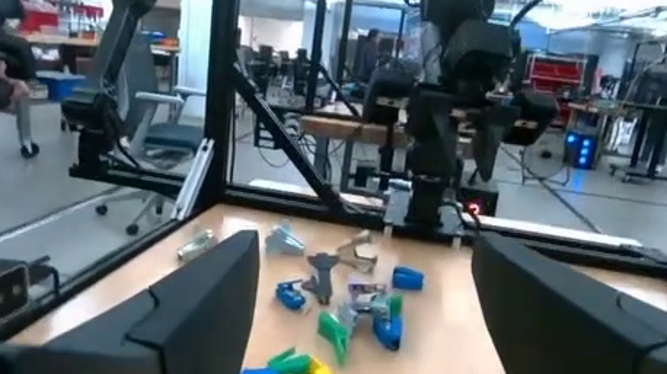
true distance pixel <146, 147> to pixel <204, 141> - 79.5 in
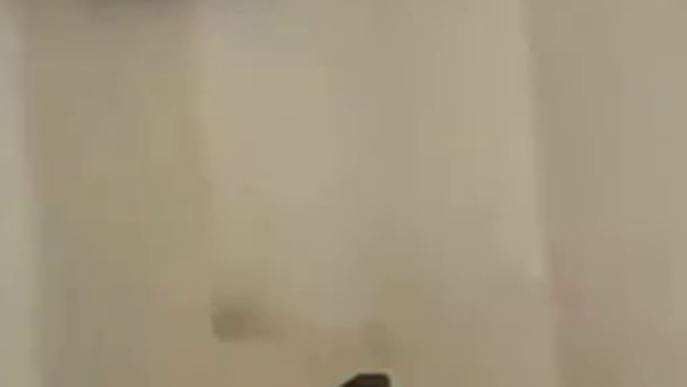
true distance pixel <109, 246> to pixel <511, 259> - 4.6 in
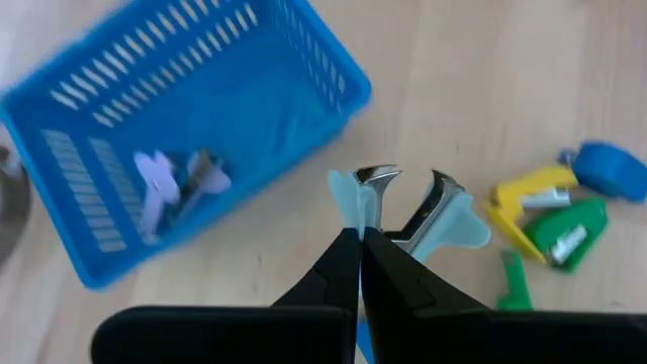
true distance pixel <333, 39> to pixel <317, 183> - 3.1 in
